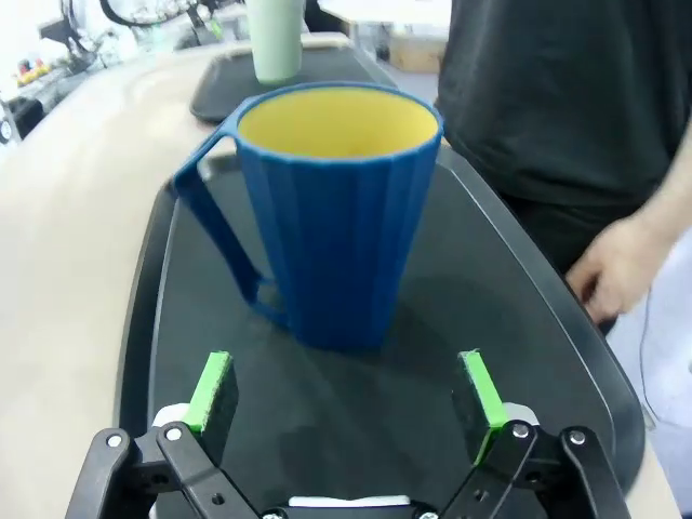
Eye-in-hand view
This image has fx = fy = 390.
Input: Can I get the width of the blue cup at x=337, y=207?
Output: Approximately 10.2 centimetres.
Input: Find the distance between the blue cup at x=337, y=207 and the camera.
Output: Approximately 13.1 centimetres.
